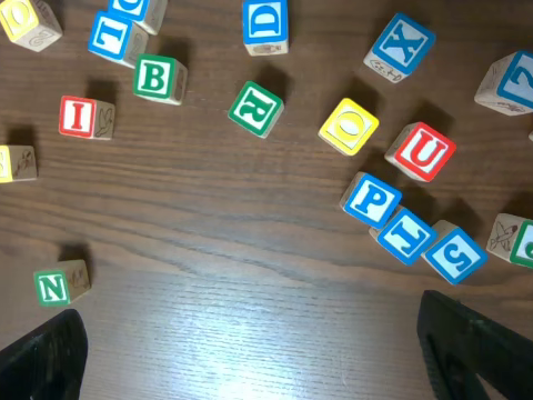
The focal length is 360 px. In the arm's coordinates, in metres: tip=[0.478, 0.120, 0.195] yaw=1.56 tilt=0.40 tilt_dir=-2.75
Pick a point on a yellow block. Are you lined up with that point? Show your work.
Yellow block: at (350, 126)
Spot straight below the gripper: (281, 226)
Error right in the image ≈ 0.048 m
Error up in the image ≈ 0.075 m
Image right, in the arm's axes = (cos(yaw), sin(yaw)) = (cos(1.56), sin(1.56)) = (0.011, 1.000)
Image up, in the arm's axes = (-sin(yaw), cos(yaw)) = (-1.000, 0.011)
Move = error right × image right + error up × image up = 0.048 × (0.011, 1.000) + 0.075 × (-1.000, 0.011) = (-0.074, 0.049) m
Target = tip + move = (0.478, 0.120) + (-0.074, 0.049) = (0.404, 0.169) m
Distance to move = √((-0.074)² + 0.049²) = 0.089 m
Lined up (within 0.02 m)? 0.089 ≥ 0.02, so no
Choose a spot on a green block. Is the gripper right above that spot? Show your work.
Green block: at (257, 109)
Spot straight below the gripper: (281, 226)
Error right in the image ≈ -0.016 m
Error up in the image ≈ 0.087 m
Image right, in the arm's axes = (cos(yaw), sin(yaw)) = (cos(1.56), sin(1.56)) = (0.011, 1.000)
Image up, in the arm's axes = (-sin(yaw), cos(yaw)) = (-1.000, 0.011)
Move = error right × image right + error up × image up = -0.016 × (0.011, 1.000) + 0.087 × (-1.000, 0.011) = (-0.087, -0.015) m
Target = tip + move = (0.478, 0.120) + (-0.087, -0.015) = (0.391, 0.105) m
Distance to move = √((-0.087)² + (-0.015)²) = 0.088 m
Lined up (within 0.02 m)? 0.088 ≥ 0.02, so no
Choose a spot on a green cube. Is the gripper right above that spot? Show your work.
Green cube: at (160, 71)
Spot straight below the gripper: (281, 226)
Error right in the image ≈ -0.086 m
Error up in the image ≈ 0.116 m
Image right, in the arm's axes = (cos(yaw), sin(yaw)) = (cos(1.56), sin(1.56)) = (0.011, 1.000)
Image up, in the arm's axes = (-sin(yaw), cos(yaw)) = (-1.000, 0.011)
Move = error right × image right + error up × image up = -0.086 × (0.011, 1.000) + 0.116 × (-1.000, 0.011) = (-0.117, -0.085) m
Target = tip + move = (0.478, 0.120) + (-0.117, -0.085) = (0.361, 0.035) m
Distance to move = √((-0.117)² + (-0.085)²) = 0.145 m
Lined up (within 0.02 m)? 0.145 ≥ 0.02, so no
